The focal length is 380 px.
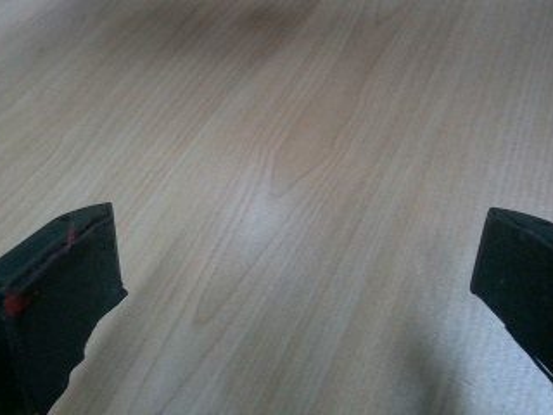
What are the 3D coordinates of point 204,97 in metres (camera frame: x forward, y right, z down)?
(0.202, -0.039, -0.060)

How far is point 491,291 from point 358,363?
1.88 inches

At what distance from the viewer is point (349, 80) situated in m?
0.19

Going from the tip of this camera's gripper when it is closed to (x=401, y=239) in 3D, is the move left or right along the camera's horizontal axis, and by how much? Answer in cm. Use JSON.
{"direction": "right", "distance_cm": 4.1}

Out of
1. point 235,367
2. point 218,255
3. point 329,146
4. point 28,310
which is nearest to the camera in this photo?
point 28,310

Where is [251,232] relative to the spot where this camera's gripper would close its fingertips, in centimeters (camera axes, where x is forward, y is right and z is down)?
(3.6, -1.5, 0.2)

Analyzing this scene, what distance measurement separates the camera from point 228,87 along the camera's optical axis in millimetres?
204

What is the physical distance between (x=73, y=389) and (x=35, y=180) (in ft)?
0.37

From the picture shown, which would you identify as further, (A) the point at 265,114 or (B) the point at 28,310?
(A) the point at 265,114

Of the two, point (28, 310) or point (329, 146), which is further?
point (329, 146)

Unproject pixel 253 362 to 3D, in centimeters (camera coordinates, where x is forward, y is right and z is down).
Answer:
(12.2, -0.8, 5.0)

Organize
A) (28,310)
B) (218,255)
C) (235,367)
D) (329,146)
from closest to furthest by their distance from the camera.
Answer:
1. (28,310)
2. (235,367)
3. (218,255)
4. (329,146)

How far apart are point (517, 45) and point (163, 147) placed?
7.12 inches

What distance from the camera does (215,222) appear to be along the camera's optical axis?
15.5 centimetres

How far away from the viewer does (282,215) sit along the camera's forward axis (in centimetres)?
15.2

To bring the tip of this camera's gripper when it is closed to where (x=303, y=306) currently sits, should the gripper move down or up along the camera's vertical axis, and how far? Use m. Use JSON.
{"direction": "down", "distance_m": 0.027}

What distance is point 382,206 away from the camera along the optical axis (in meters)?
0.15

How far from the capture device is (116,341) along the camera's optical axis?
0.13 metres

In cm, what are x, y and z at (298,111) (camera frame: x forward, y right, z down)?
(18.5, 1.0, -4.7)

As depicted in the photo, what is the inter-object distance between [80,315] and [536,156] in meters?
0.17

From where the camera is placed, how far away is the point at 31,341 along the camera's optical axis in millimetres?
60

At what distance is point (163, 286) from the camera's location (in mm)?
142

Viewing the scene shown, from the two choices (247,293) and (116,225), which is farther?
(116,225)

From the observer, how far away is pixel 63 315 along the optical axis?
68mm

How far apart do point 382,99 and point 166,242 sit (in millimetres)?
119

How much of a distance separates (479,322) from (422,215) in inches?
1.64

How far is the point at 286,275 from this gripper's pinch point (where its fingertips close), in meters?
0.03
